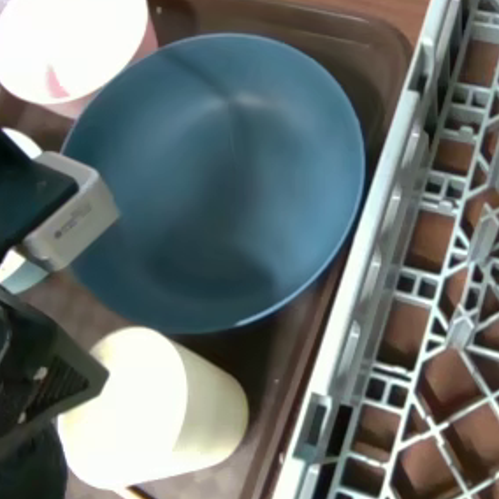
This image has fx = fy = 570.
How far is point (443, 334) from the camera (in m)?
0.344
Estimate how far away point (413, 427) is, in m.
0.334
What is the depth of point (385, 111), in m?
0.400
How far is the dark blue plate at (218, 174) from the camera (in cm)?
38.3
